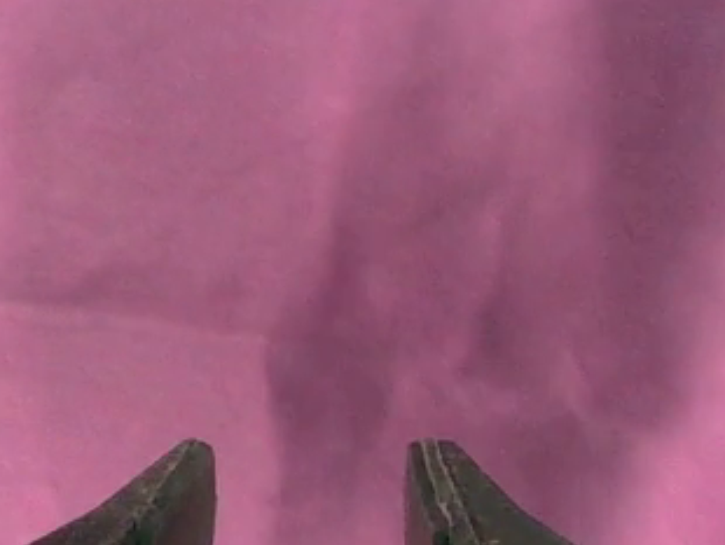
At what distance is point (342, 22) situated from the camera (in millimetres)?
163

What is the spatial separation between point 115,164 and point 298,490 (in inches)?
2.82

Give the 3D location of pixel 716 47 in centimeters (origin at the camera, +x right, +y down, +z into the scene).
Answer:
(5.9, -3.7, 15.7)

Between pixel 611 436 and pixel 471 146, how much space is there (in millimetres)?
60

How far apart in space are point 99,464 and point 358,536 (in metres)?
0.055

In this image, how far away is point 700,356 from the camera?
6.58 inches

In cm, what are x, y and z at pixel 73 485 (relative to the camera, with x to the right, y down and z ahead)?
(-6.0, 4.4, 18.7)

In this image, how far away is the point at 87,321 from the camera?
179 millimetres

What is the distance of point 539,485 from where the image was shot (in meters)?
0.174

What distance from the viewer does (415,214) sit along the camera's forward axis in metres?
0.168

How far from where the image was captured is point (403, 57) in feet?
0.534

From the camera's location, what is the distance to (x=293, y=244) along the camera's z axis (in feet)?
0.562

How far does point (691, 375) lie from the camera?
0.168 meters

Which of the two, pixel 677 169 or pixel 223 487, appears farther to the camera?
pixel 223 487

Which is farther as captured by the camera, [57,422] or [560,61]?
[57,422]

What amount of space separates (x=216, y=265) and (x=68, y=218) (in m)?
0.030

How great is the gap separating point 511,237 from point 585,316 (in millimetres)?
20

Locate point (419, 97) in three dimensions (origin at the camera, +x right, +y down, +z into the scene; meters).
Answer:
(0.010, -0.030, 0.164)

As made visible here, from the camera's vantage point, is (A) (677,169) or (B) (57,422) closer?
(A) (677,169)

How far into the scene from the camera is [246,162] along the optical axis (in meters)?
0.169

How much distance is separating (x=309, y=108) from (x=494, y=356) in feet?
0.184
